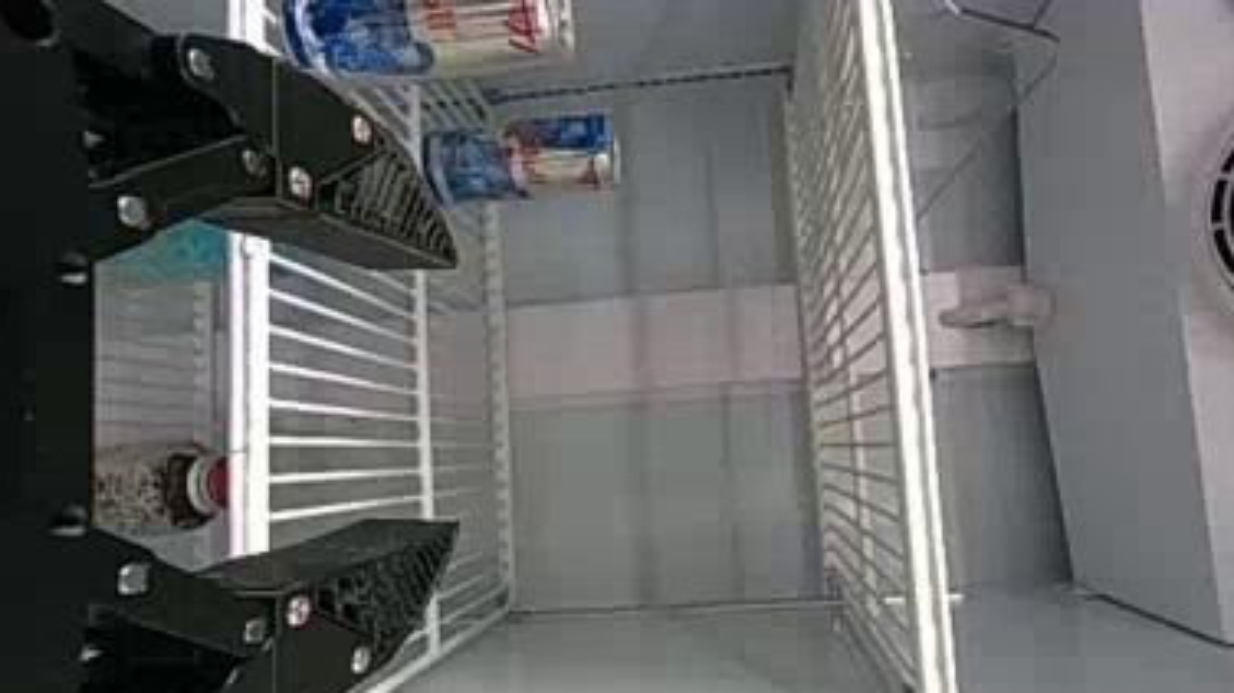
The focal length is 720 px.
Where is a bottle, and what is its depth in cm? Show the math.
Location: (159, 481)
Opposite edges: (160, 445), (160, 533)
Size in the image = 533 - 445 = 88 px
Physical size ≈ 6.1 cm
Depth = focal length · physical size / size in the image = 720 · 6.1 / 88 = 49.9 cm
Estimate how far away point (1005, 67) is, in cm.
63.1
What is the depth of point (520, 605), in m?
0.629
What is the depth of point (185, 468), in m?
0.497
